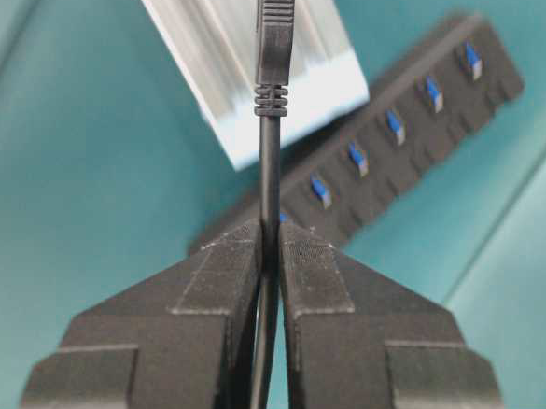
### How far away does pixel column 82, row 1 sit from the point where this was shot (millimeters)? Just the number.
224

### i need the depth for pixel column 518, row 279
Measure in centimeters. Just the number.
33.6

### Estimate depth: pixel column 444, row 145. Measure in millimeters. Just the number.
266

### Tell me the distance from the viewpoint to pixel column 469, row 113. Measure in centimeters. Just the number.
26.2

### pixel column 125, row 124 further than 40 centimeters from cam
Nope.

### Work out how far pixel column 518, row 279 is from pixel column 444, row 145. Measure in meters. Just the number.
0.115

